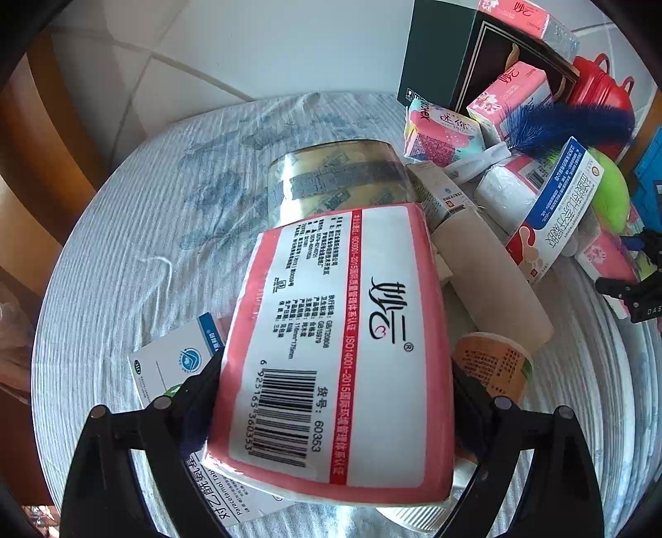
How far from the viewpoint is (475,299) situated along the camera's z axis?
13.1cm

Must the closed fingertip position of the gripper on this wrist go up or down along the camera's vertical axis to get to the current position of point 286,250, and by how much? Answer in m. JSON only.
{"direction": "up", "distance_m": 0.048}

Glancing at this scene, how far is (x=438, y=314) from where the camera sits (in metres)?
0.08

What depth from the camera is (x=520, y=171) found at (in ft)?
0.52

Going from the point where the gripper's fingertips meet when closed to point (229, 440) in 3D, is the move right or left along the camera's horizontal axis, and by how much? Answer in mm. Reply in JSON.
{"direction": "left", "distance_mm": 35}

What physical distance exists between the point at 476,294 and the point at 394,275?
7.7 centimetres

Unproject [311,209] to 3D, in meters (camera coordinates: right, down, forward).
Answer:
(-0.011, -0.040, 0.140)

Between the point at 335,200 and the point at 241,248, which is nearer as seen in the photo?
the point at 335,200

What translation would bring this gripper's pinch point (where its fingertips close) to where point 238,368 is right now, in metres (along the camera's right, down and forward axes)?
(-0.034, -0.002, -0.045)

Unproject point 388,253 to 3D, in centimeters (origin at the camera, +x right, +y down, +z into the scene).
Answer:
(2.2, -1.0, 9.3)

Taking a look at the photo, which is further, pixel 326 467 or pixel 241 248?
pixel 241 248

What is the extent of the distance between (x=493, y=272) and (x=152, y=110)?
18.63 inches

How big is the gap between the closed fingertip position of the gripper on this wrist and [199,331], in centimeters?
7.5

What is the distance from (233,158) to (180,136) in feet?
0.41

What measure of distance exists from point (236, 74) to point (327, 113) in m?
0.16

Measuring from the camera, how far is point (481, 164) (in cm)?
18.2

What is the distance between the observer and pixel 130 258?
17.1 cm

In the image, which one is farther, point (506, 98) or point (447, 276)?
point (506, 98)

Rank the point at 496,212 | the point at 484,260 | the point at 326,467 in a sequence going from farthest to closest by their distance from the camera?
the point at 496,212
the point at 484,260
the point at 326,467

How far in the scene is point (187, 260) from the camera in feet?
0.56

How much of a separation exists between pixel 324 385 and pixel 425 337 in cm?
3.4

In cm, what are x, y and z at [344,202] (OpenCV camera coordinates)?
(0.8, -4.4, 14.0)

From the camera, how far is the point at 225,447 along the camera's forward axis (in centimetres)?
6.9

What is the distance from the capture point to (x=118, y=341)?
13.9cm

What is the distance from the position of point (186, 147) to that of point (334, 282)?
27.9cm

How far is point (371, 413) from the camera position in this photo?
6.5cm

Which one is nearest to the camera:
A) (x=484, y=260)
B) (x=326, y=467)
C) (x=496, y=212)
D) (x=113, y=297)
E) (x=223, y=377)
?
(x=326, y=467)
